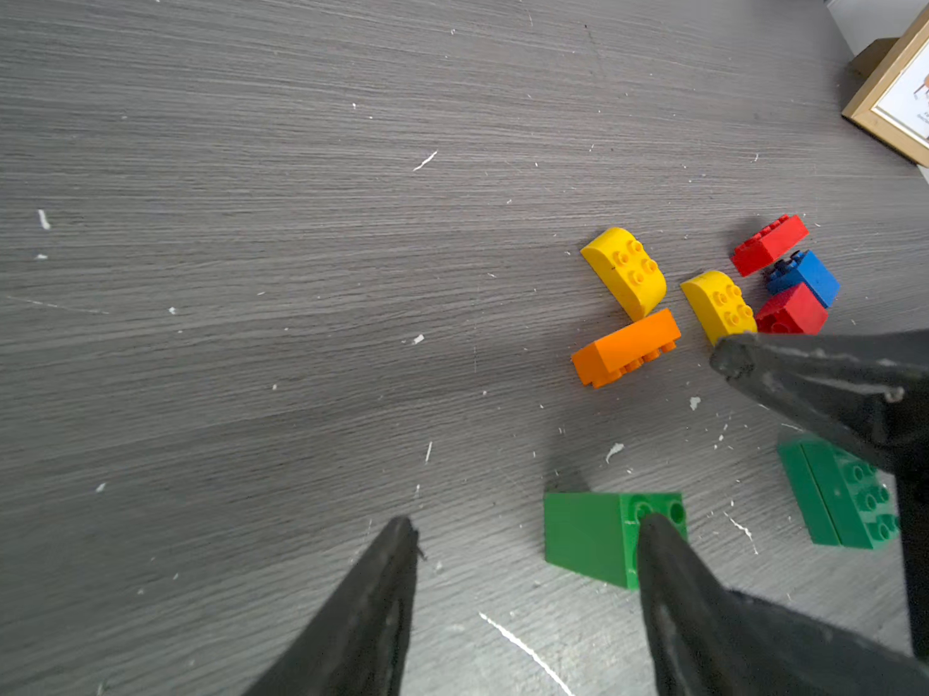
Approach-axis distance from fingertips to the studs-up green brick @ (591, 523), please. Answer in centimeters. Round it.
Roughly 6 centimeters.
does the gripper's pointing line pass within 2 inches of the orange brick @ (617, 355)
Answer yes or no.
no
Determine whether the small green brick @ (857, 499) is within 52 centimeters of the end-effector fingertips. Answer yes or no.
yes
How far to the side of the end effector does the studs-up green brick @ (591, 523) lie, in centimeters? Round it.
For the studs-up green brick @ (591, 523): 3 centimeters right.
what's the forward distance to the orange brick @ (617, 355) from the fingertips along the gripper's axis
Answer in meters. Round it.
Approximately 0.14 meters.
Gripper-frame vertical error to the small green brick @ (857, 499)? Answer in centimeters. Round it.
The gripper's vertical error to the small green brick @ (857, 499), expressed in its own frame, is 13 centimeters down.
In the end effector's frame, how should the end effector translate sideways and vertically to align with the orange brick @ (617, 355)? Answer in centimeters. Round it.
Aligning the claw with the orange brick @ (617, 355) in gripper coordinates takes 6 centimeters right and 5 centimeters down.
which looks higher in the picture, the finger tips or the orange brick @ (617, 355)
The orange brick @ (617, 355) is higher in the picture.
